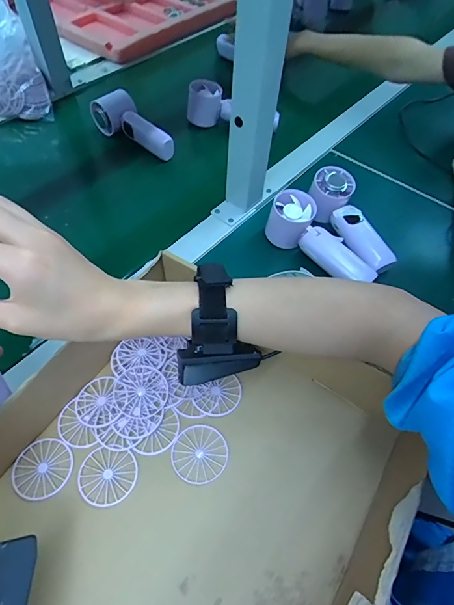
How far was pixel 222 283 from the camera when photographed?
0.294 metres

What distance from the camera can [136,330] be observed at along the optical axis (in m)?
0.287

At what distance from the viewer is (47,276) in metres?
0.247

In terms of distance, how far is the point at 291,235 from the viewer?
19.15 inches

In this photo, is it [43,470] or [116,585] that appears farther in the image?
[43,470]

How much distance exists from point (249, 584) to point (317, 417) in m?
0.153

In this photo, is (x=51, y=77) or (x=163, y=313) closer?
(x=163, y=313)

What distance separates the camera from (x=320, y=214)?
1.689 ft

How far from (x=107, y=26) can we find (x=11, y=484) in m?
0.850

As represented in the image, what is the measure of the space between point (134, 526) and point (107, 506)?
0.095 ft

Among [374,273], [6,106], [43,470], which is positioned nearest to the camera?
[43,470]

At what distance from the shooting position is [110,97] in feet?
1.996

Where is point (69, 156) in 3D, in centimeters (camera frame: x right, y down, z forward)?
(-33.3, -31.0, 81.7)

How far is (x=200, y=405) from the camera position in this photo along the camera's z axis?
378mm

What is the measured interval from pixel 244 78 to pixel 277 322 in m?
0.258

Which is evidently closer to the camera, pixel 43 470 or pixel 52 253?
pixel 52 253

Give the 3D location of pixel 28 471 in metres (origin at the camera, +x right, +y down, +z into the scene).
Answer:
(-0.174, 0.149, 0.339)

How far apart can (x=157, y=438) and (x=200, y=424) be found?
4.2cm

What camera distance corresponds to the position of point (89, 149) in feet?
2.644

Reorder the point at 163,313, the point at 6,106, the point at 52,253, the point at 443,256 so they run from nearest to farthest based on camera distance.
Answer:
the point at 52,253, the point at 163,313, the point at 443,256, the point at 6,106

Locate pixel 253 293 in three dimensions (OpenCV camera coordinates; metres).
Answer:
(0.022, -0.008, 0.317)

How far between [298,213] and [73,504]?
0.389 m

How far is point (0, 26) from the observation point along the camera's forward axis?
0.600 m
